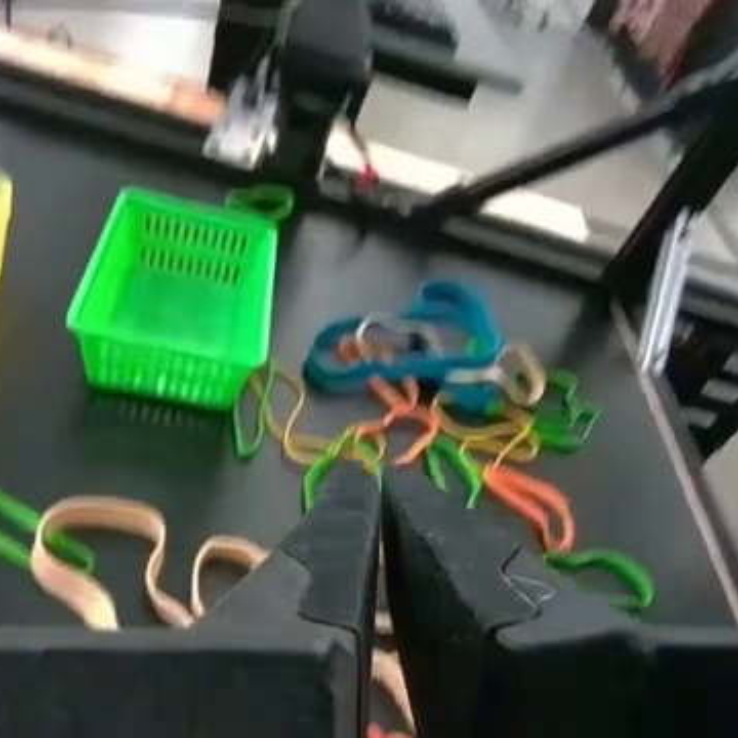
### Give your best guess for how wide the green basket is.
115 mm

